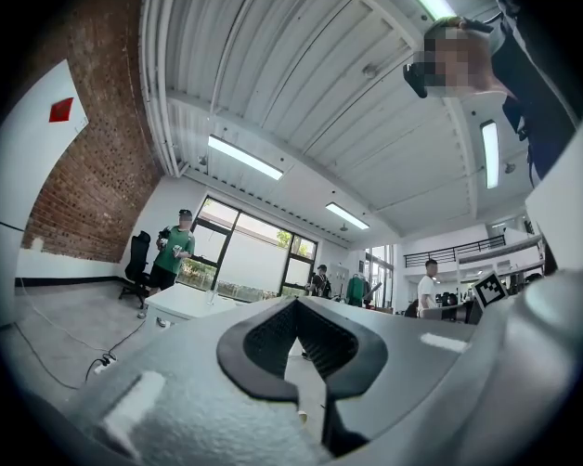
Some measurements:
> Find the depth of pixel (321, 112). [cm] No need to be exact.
The camera is 130 cm from pixel (321, 112).
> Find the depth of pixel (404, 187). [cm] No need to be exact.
The camera is 198 cm from pixel (404, 187).
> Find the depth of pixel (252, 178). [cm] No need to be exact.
The camera is 276 cm from pixel (252, 178).
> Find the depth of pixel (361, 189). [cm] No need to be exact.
The camera is 235 cm from pixel (361, 189).
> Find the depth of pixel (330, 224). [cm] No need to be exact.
The camera is 390 cm from pixel (330, 224).
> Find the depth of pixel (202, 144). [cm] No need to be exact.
The camera is 202 cm from pixel (202, 144).
